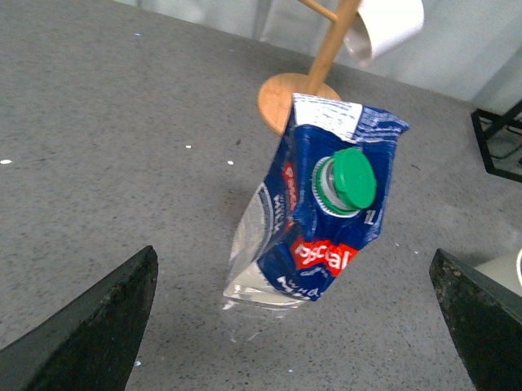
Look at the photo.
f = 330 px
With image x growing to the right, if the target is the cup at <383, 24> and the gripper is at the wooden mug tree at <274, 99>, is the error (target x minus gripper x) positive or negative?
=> positive
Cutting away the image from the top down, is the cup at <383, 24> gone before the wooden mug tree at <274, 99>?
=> yes
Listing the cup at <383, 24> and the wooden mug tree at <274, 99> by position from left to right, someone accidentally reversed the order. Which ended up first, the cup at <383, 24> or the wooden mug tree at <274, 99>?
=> the cup
